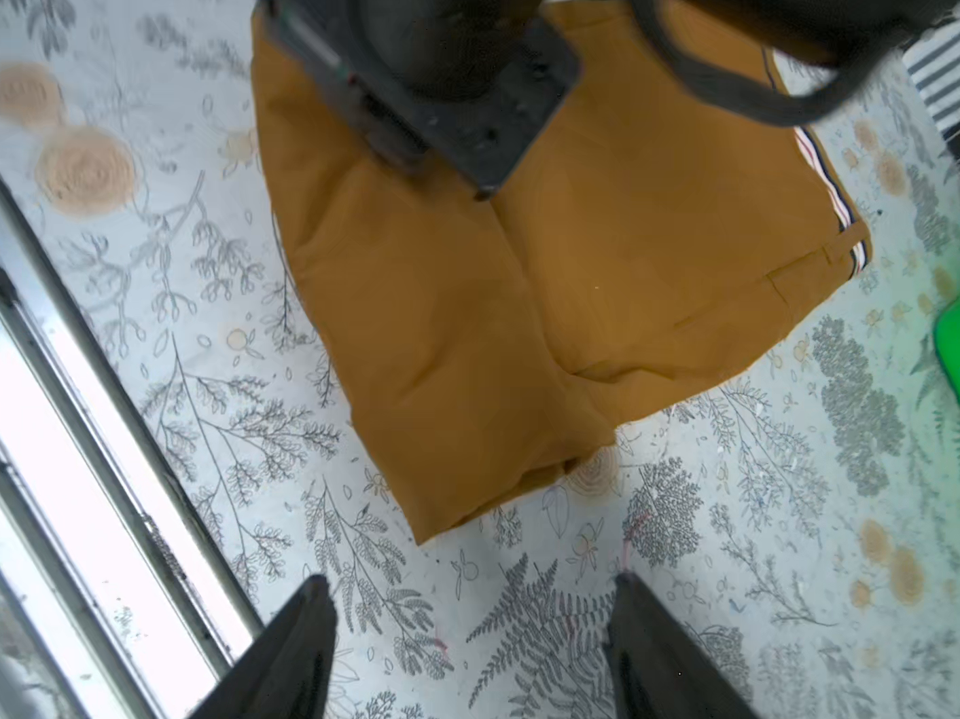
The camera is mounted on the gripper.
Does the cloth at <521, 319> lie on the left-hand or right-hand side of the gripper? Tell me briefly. Confirmed: right.
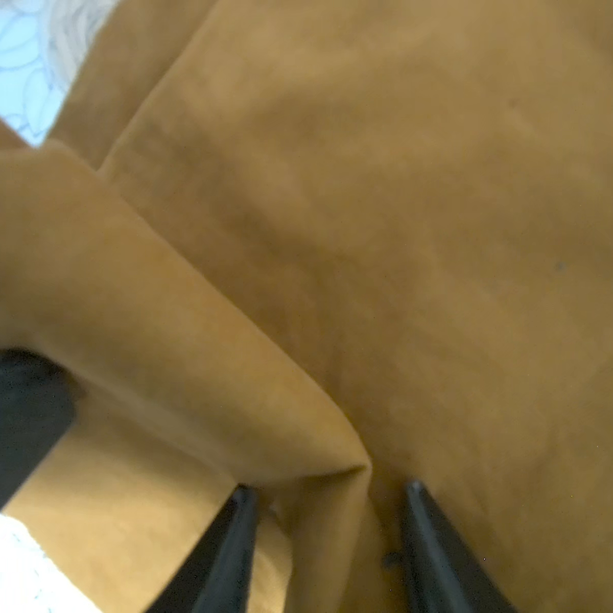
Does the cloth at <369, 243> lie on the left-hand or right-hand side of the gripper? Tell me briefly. Confirmed: right.
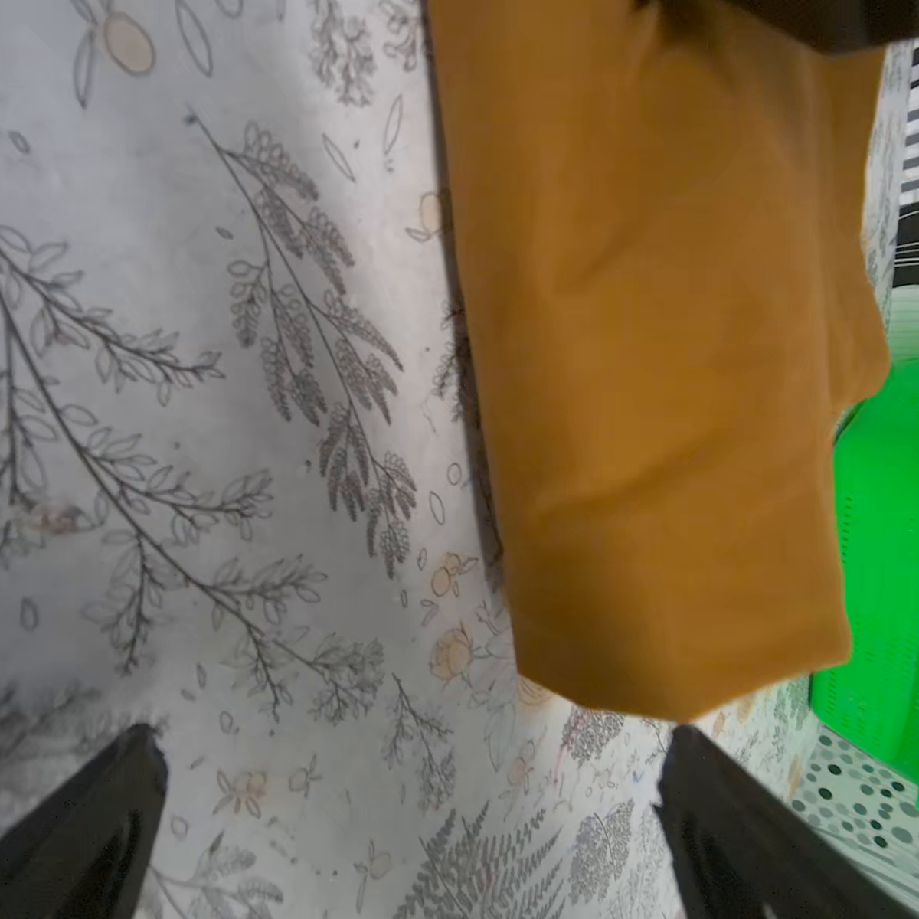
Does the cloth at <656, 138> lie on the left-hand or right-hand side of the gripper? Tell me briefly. Confirmed: right.
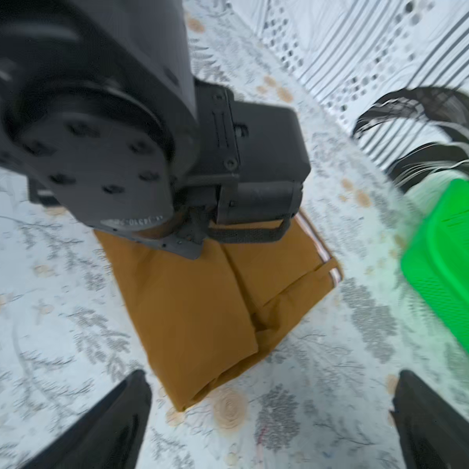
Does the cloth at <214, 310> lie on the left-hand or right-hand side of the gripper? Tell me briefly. Confirmed: left.
